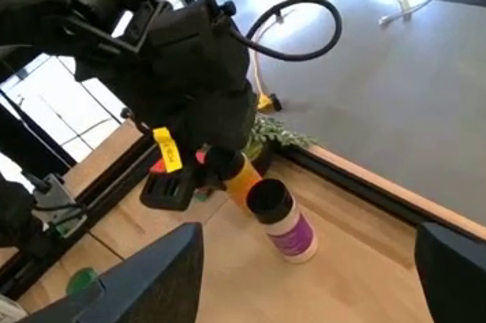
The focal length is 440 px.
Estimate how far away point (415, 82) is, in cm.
180.7
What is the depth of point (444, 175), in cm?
148.1
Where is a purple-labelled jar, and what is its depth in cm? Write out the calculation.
Position in the image: (272, 205)
Edges: (266, 232), (299, 210)
Size in the image = sqrt((299 - 266)^2 + (232 - 210)^2) = 40 px
Physical size: about 4.4 cm
Distance = focal length * physical size / size in the image = 440 * 4.4 / 40 = 48.4 cm
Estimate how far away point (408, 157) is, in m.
1.583
